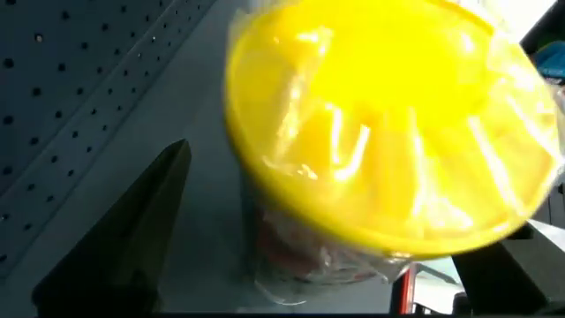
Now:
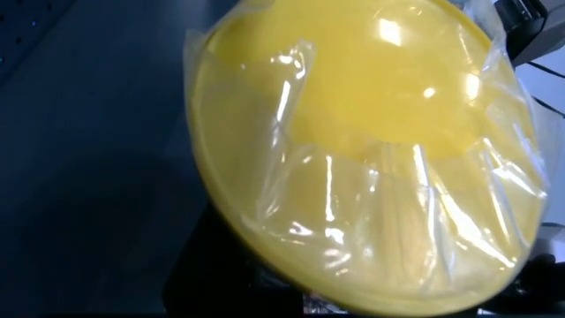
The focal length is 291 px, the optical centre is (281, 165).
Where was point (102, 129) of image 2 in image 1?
[188, 206]
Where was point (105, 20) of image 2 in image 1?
[191, 91]
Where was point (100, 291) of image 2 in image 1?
out of view
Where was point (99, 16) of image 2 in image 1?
[185, 86]
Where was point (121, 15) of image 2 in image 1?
[205, 85]
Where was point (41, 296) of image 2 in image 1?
out of view
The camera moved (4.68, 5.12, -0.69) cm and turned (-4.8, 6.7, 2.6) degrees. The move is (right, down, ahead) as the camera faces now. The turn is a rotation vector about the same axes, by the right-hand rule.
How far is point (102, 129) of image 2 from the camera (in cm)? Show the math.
Match in image 1: (188, 206)
Lens distortion: small
With the camera's turn undone = (188, 206) rotated by (4.8, -6.7, -2.6) degrees = (151, 188)
Shift in y = 188 - 129 = 59 px
Pixels from centre = 188 - 165 = 23 px
Depth = (focal length · move down - pixels from centre · move ahead) / shift = (291 · 5.12 - 23 · (-0.69)) / 59 = (1489.92 - (-15.87)) / 59 = 1505.79 / 59 = 25.5 cm
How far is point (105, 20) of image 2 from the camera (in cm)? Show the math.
Match in image 1: (191, 91)
Lens distortion: small
With the camera's turn undone = (191, 91) rotated by (4.8, -6.7, -2.6) degrees = (145, 66)
Shift in y = 66 - 20 = 46 px
Pixels from centre = 66 - 165 = -99 px
Depth = (focal length · move down - pixels from centre · move ahead) / shift = (291 · 5.12 - (-99) · (-0.69)) / 46 = (1489.92 - 68.31) / 46 = 1421.61 / 46 = 30.9 cm
